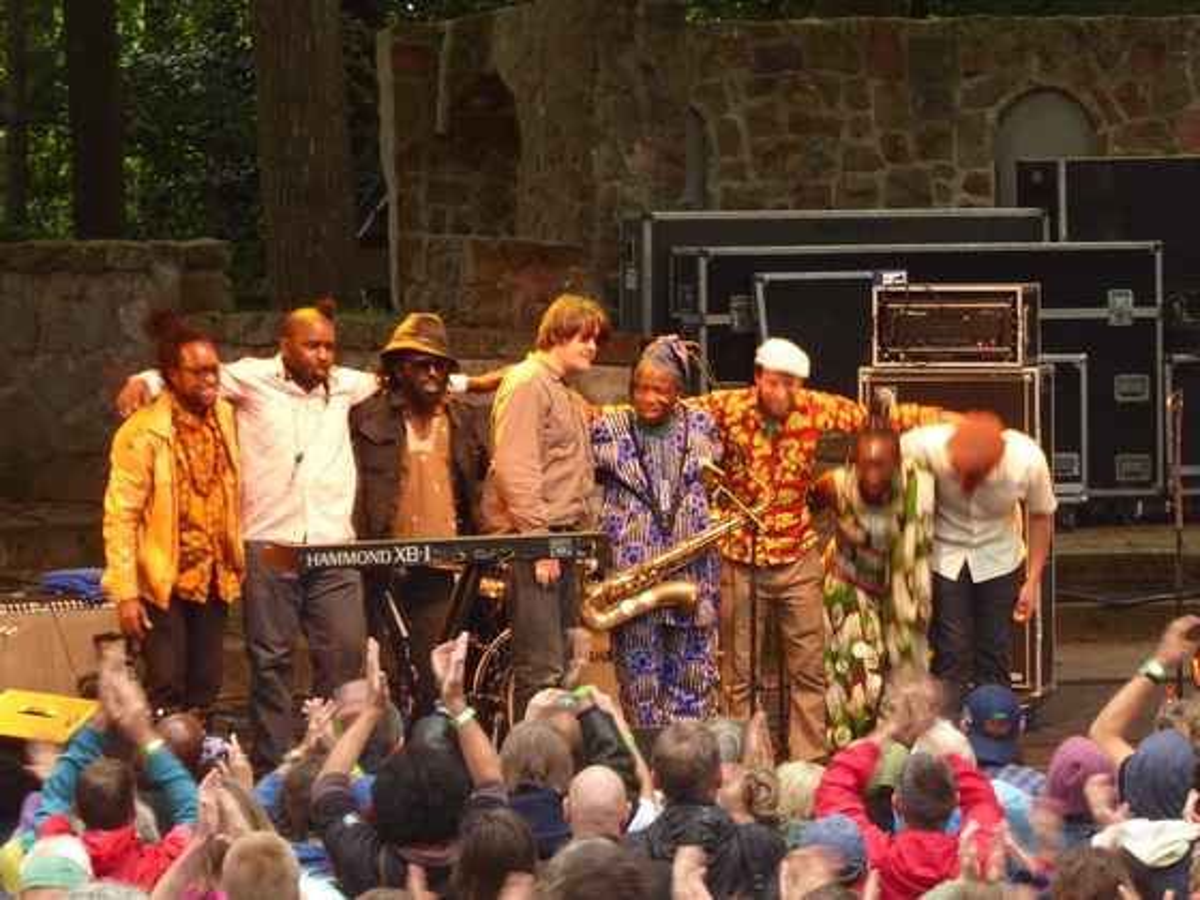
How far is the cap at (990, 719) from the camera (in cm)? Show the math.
Opposite edges: (993, 685), (993, 764)
Physical span ~ 24.3 cm
Apparent span = 764 - 685 = 79 px
Focal length ~ 9720 px
Depth = focal length * physical span / apparent span = 9720 * 24.3 / 79 = 2989.8 cm
